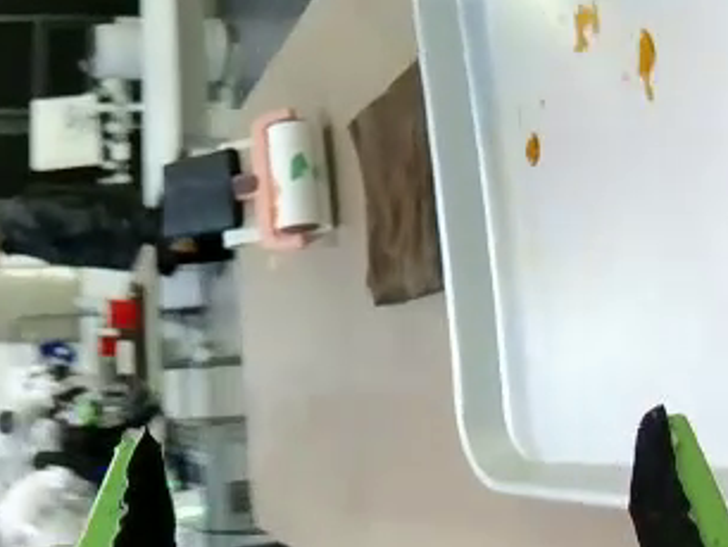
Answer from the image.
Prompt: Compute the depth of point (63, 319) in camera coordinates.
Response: Roughly 221.1 in from the viewpoint.

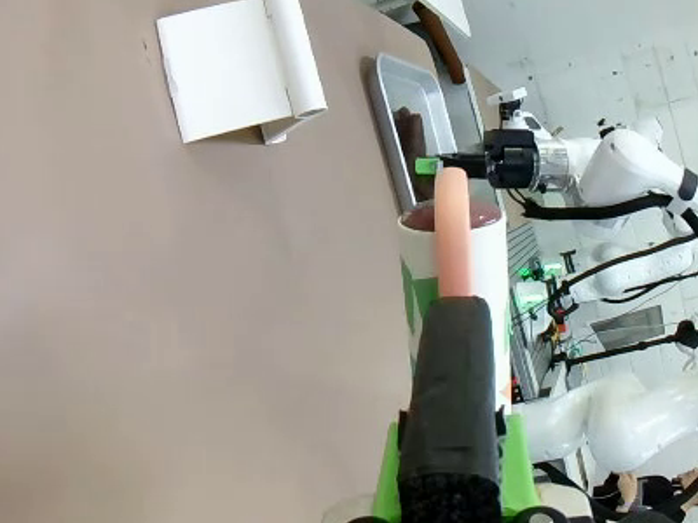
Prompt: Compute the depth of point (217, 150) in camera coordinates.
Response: Roughly 19.8 in from the viewpoint.

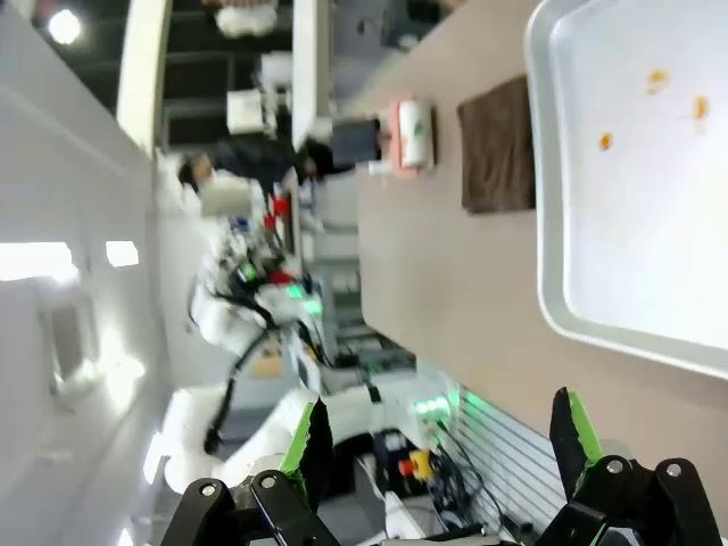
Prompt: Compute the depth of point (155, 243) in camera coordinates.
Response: Roughly 208.3 in from the viewpoint.

